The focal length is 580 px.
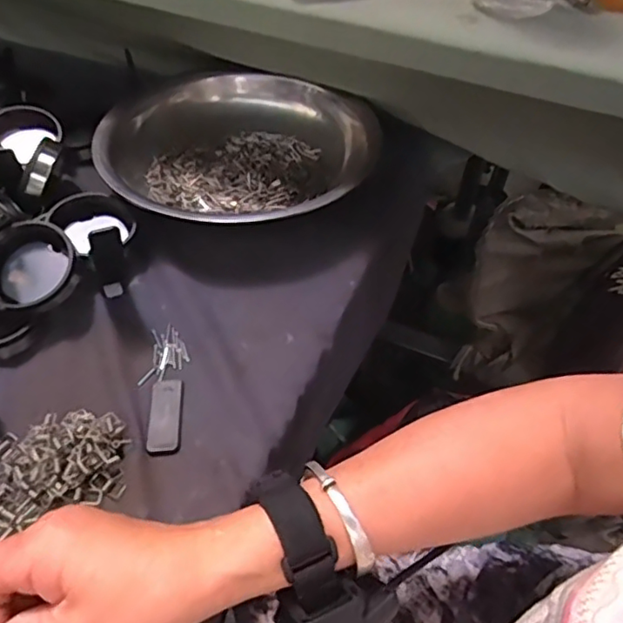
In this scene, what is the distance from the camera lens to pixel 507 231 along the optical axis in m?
0.68

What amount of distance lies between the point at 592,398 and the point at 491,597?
0.649ft

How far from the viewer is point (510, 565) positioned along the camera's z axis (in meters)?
0.45

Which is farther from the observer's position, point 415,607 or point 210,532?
point 415,607

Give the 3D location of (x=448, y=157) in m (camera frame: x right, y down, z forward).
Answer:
(0.158, -0.177, 0.658)

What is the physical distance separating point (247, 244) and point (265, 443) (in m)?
0.20

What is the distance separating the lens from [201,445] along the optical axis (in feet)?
1.29

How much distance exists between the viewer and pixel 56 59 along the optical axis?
0.72 metres

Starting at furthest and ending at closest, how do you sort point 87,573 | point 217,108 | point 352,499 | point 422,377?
point 422,377, point 217,108, point 352,499, point 87,573

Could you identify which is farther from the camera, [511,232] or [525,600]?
[511,232]

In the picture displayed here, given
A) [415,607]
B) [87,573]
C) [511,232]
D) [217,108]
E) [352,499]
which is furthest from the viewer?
[511,232]

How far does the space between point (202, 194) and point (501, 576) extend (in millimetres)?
415

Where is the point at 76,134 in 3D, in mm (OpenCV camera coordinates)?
(-252, -190, 618)

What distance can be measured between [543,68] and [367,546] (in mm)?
315

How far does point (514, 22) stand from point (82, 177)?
1.392 ft

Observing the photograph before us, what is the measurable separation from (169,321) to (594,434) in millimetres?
313

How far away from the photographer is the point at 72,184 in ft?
1.83

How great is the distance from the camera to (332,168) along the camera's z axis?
0.56m

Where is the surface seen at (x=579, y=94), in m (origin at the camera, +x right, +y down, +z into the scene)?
(0.177, -0.143, 0.376)

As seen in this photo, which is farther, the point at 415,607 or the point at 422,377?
the point at 422,377

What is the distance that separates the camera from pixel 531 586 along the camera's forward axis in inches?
16.95

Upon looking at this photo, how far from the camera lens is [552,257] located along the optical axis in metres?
0.71

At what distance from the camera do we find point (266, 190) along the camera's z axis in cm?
55.8
